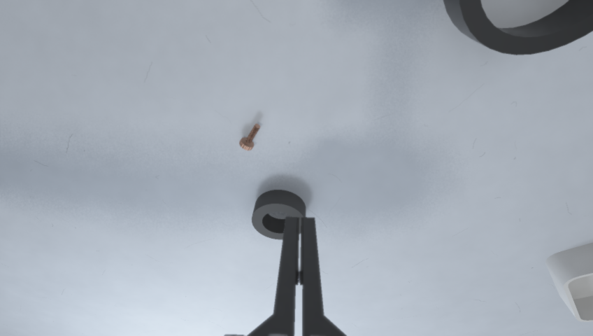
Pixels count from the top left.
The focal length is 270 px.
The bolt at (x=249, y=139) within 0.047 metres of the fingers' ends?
no
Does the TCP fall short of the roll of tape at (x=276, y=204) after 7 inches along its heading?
no
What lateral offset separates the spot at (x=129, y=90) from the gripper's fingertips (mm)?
Roughly 133 millimetres to the left for the spot at (x=129, y=90).
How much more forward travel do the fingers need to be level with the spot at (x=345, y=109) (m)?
Approximately 0.100 metres.
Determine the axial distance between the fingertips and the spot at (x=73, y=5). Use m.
Around 0.106 metres to go.
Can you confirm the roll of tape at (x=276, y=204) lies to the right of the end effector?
no
